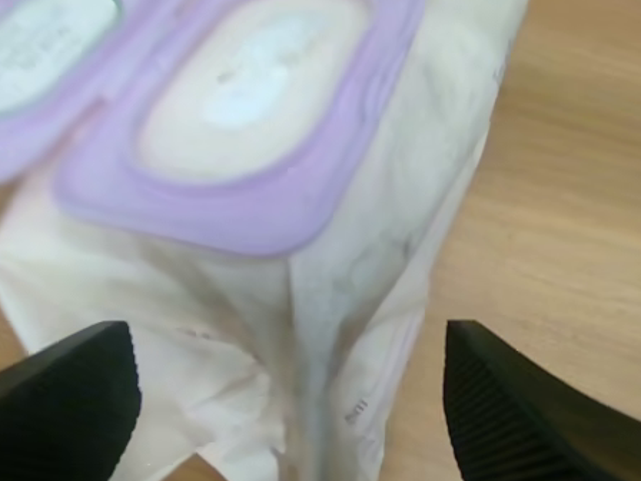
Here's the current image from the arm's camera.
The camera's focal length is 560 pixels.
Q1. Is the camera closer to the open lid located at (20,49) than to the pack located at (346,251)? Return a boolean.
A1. false

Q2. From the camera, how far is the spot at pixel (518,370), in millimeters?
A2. 85 millimeters

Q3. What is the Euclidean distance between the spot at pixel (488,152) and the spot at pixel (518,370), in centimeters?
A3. 15.8 centimeters

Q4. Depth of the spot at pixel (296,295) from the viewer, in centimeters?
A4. 12.0 centimeters

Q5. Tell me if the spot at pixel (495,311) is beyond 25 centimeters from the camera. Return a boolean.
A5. false

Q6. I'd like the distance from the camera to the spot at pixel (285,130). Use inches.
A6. 5.2 inches

